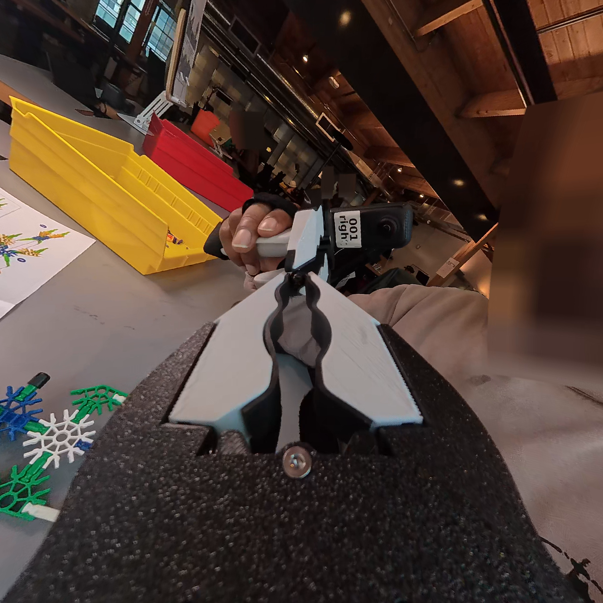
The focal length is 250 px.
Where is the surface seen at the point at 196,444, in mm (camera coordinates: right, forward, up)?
(-24, 58, -33)

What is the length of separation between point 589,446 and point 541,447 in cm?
3.5

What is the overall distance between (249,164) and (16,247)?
4.057 meters

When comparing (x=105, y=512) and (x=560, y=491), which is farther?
(x=560, y=491)

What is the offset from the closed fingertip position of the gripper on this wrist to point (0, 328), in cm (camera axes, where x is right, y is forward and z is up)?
(-26.9, 7.4, -3.9)

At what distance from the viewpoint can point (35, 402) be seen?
7.22 inches

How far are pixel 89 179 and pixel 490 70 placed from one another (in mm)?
4597

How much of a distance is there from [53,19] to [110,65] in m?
1.120

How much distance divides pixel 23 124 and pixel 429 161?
480.4 centimetres

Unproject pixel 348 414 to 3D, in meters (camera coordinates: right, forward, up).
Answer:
(0.012, 0.067, -0.030)

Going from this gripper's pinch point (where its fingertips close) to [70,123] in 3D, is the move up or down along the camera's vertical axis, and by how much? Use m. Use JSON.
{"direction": "up", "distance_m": 0.287}

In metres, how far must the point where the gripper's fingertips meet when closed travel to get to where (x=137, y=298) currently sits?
0.313

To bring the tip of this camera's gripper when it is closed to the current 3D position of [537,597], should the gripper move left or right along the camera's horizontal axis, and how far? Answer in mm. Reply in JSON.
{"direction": "right", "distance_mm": 35}

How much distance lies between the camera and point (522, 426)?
26.0 centimetres

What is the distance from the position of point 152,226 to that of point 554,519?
54.7 cm

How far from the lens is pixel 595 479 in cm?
21.8

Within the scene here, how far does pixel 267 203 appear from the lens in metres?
0.205

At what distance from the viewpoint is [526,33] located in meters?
2.149

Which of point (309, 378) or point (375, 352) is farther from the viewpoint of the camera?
point (309, 378)

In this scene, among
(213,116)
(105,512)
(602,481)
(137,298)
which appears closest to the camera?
(105,512)

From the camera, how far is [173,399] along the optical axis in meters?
0.068

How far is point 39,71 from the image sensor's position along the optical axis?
2.163ft

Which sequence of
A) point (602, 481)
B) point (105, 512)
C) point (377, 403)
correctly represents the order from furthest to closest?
1. point (602, 481)
2. point (377, 403)
3. point (105, 512)

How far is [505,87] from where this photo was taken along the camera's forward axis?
312.8 cm

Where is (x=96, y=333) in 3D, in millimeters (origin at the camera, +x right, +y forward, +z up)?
(-228, 282, -36)

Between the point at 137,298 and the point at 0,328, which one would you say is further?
the point at 137,298

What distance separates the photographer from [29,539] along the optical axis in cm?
15.3
